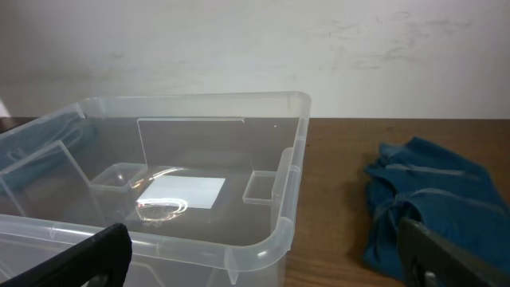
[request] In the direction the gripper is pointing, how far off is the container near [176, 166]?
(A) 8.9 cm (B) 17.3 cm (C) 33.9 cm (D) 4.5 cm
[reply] C
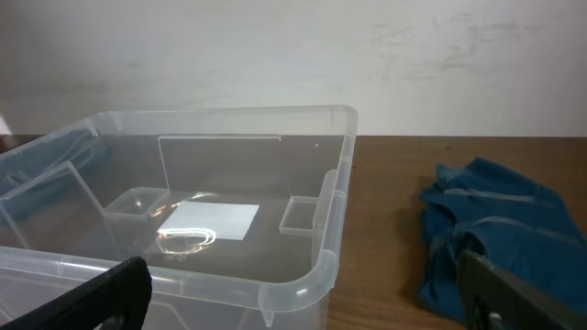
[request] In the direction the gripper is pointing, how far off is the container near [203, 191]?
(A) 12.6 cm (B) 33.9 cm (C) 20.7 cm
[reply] B
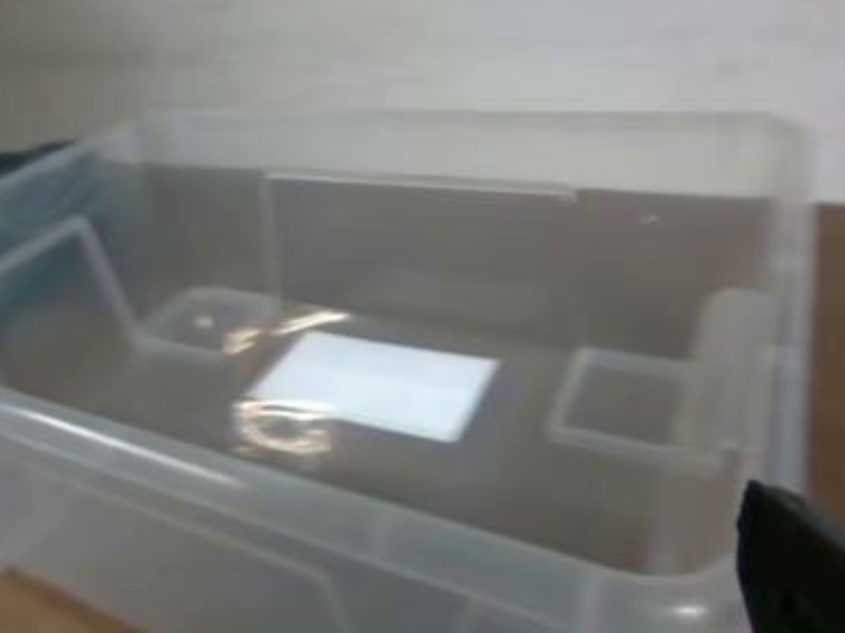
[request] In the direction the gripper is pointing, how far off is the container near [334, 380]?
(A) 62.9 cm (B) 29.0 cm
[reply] B
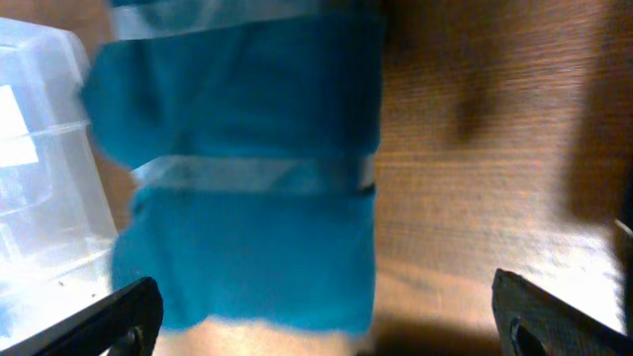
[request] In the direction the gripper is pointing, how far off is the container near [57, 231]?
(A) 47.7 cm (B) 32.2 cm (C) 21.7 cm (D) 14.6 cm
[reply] C
